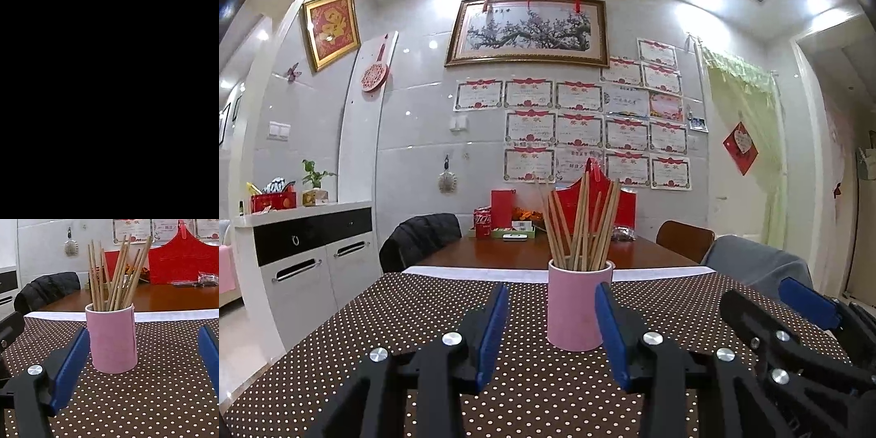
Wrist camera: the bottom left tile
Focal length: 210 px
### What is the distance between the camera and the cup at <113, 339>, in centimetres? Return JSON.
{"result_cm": 31.9}

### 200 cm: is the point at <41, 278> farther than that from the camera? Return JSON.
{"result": false}

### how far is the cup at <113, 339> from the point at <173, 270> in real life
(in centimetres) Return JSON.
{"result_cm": 88.5}

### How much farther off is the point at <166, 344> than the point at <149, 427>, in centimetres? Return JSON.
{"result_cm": 18.9}

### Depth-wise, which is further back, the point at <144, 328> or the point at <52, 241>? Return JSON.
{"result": "point at <52, 241>"}

